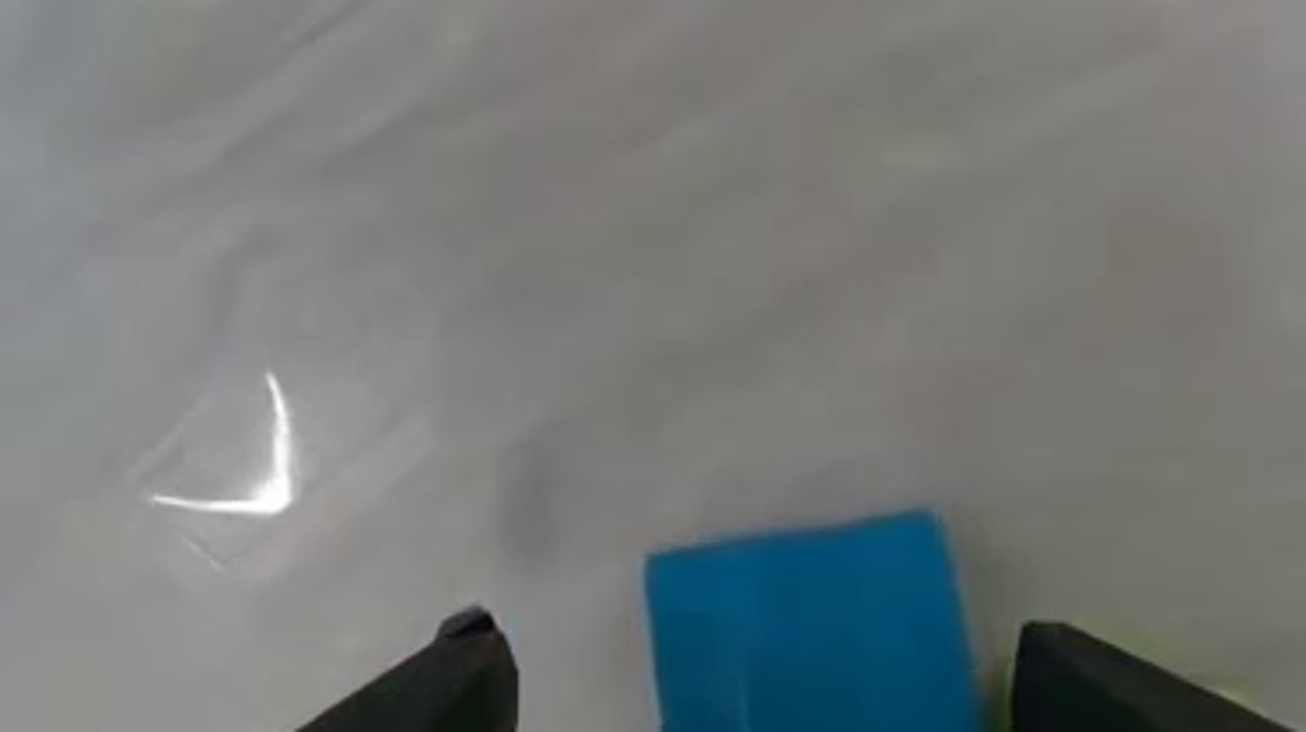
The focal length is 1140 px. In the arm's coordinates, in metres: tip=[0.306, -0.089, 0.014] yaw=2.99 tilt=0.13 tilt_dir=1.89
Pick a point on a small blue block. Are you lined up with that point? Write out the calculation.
Small blue block: pixel (810, 639)
Going straight down, the gripper lands at: (773, 666)
Offset right in the picture ≈ 0.004 m
Offset up in the picture ≈ 0.003 m
Picture right, in the arm's axes = (cos(yaw), sin(yaw)) = (cos(2.99), sin(2.99)) = (-0.989, 0.151)
Picture up, in the arm's axes = (-sin(yaw), cos(yaw)) = (-0.151, -0.989)
Move = offset right · picture right + offset up · picture up = 0.004 · (-0.989, 0.151) + 0.003 · (-0.151, -0.989) = (-0.004, -0.002) m
Goal = tip + move = (0.306, -0.089) + (-0.004, -0.002) = (0.302, -0.091) m
Length of the move = √((-0.004)² + (-0.002)²) = 0.004 m
Lined up (within 0.02 m)? 0.004 < 0.02, so yes
